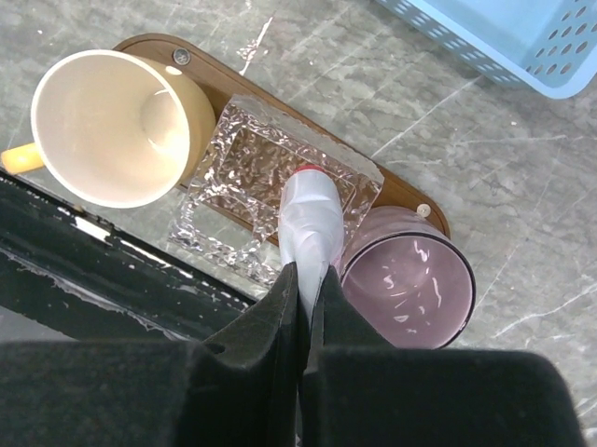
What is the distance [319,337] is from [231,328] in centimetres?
1.9

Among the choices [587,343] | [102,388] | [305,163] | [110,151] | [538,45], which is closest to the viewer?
[102,388]

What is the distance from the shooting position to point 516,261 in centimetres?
35.9

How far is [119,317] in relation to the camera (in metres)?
0.39

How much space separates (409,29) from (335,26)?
0.06m

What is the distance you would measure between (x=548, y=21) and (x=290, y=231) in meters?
0.28

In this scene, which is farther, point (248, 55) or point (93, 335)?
point (93, 335)

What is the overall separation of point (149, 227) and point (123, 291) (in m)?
0.07

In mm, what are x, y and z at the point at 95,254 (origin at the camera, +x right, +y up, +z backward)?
(-183, -28, -379)

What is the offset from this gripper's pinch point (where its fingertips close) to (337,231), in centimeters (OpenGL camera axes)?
(1.1, 1.5, -1.3)

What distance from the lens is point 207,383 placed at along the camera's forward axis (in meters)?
0.04

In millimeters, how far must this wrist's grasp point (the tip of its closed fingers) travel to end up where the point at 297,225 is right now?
22

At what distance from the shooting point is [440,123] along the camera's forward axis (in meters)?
0.33

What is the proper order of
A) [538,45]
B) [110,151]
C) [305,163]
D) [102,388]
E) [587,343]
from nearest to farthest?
1. [102,388]
2. [305,163]
3. [110,151]
4. [538,45]
5. [587,343]

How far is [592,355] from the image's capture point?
0.39 meters

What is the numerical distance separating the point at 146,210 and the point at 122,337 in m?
0.13

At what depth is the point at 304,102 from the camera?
32.9 centimetres

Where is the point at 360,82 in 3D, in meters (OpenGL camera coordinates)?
(0.050, 0.113, -0.321)

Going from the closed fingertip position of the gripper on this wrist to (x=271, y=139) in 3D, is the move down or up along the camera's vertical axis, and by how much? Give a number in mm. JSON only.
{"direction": "up", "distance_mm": 66}

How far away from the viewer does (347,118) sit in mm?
331

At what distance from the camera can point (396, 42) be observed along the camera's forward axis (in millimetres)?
310

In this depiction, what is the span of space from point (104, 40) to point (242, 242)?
20.5 centimetres

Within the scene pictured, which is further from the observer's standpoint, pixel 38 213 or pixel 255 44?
pixel 38 213

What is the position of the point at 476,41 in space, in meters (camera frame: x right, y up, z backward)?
(0.105, 0.108, -0.231)

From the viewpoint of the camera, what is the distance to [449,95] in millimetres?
320

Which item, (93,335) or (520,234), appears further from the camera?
(93,335)

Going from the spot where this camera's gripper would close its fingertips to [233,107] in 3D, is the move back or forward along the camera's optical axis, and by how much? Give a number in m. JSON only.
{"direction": "forward", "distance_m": 0.079}
